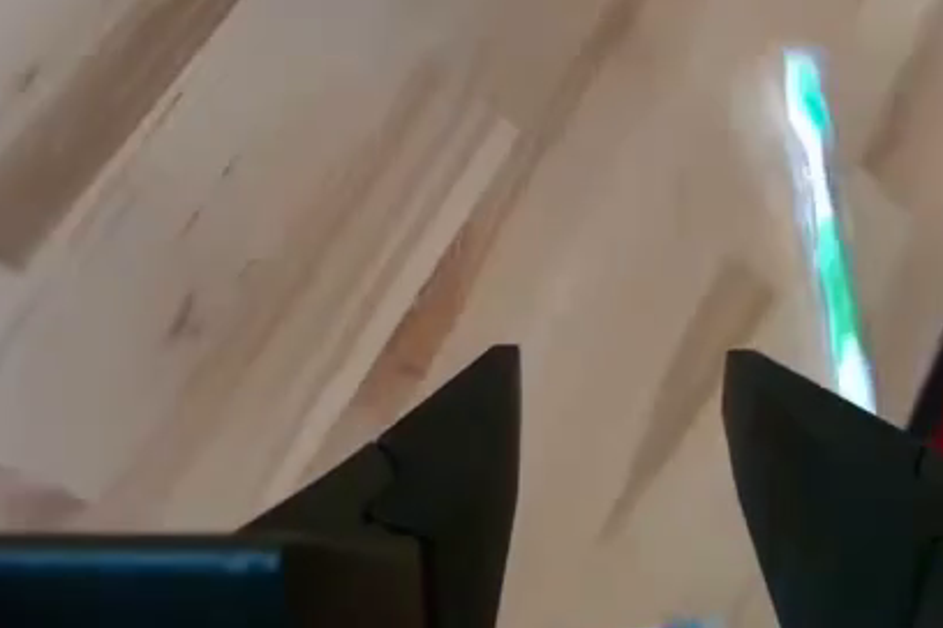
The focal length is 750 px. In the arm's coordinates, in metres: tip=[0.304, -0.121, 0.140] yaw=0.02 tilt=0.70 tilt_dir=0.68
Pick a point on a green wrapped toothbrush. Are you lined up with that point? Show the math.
Green wrapped toothbrush: at (821, 227)
Where the gripper would land if lowered vertically: (347, 344)
Error right in the image ≈ 0.192 m
Error up in the image ≈ 0.041 m
Image right, in the arm's axes = (cos(yaw), sin(yaw)) = (cos(0.02), sin(0.02)) = (1.000, 0.020)
Image up, in the arm's axes = (-sin(yaw), cos(yaw)) = (-0.020, 1.000)
Move = error right × image right + error up × image up = 0.192 × (1.000, 0.020) + 0.041 × (-0.020, 1.000) = (0.191, 0.045) m
Goal = tip + move = (0.304, -0.121) + (0.191, 0.045) = (0.495, -0.076) m
Length of the move = √(0.191² + 0.045²) = 0.196 m
Lined up (within 0.02 m)? 0.196 ≥ 0.02, so no
